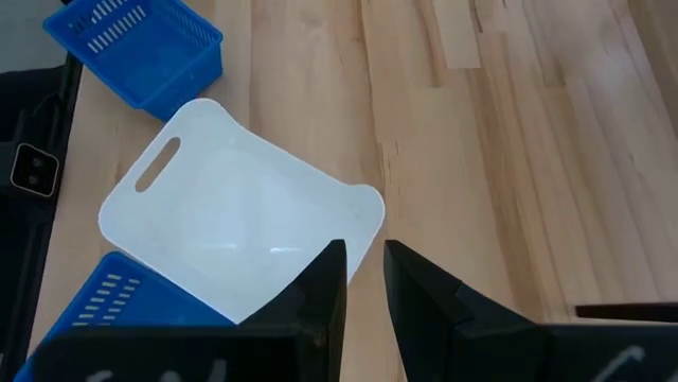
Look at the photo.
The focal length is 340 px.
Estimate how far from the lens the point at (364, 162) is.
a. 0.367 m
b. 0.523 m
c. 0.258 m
a
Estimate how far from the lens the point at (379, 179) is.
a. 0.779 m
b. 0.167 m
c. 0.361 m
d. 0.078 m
c
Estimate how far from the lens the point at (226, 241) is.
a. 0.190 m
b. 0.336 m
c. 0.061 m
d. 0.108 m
b
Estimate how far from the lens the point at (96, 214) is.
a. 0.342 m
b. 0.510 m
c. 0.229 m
a
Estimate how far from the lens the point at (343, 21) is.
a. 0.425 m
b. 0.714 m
a
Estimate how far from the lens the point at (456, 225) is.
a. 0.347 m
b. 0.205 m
a
